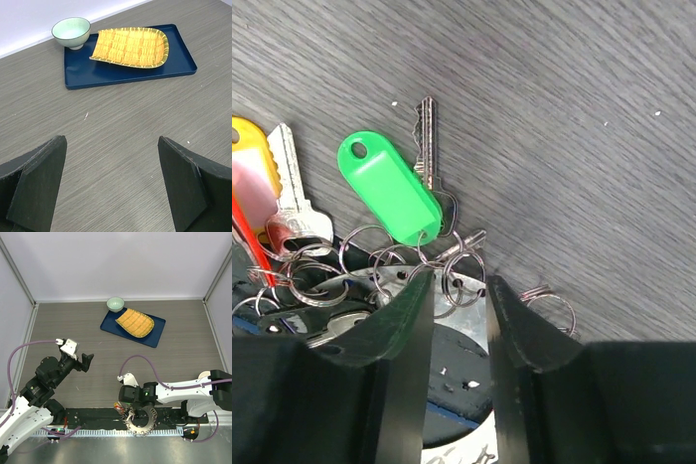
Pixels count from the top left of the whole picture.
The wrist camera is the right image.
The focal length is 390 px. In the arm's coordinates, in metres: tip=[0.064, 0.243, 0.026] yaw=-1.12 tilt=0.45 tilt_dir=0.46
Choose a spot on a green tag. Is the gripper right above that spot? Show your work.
Green tag: at (389, 188)
Spot straight below the gripper: (460, 269)
Gap right in the image ≈ -0.026 m
Gap up in the image ≈ 0.036 m
Image right, in the arm's axes = (cos(yaw), sin(yaw)) = (cos(-1.12), sin(-1.12)) = (0.436, -0.900)
Image up, in the arm's axes = (-sin(yaw), cos(yaw)) = (0.900, 0.436)
Move = gap right × image right + gap up × image up = -0.026 × (0.436, -0.900) + 0.036 × (0.900, 0.436) = (0.021, 0.039) m
New position = tip + move = (0.064, 0.243) + (0.021, 0.039) = (0.085, 0.282) m
Distance to move = √(0.021² + 0.039²) = 0.044 m
Lined up (within 0.02 m)? 0.044 ≥ 0.02, so no
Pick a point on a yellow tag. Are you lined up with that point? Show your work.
Yellow tag: at (239, 160)
Spot straight below the gripper: (460, 269)
Gap right in the image ≈ -0.079 m
Gap up in the image ≈ 0.045 m
Image right, in the arm's axes = (cos(yaw), sin(yaw)) = (cos(-1.12), sin(-1.12)) = (0.436, -0.900)
Image up, in the arm's axes = (-sin(yaw), cos(yaw)) = (0.900, 0.436)
Move = gap right × image right + gap up × image up = -0.079 × (0.436, -0.900) + 0.045 × (0.900, 0.436) = (0.006, 0.091) m
New position = tip + move = (0.064, 0.243) + (0.006, 0.091) = (0.070, 0.334) m
Distance to move = √(0.006² + 0.091²) = 0.091 m
Lined up (within 0.02 m)? 0.091 ≥ 0.02, so no
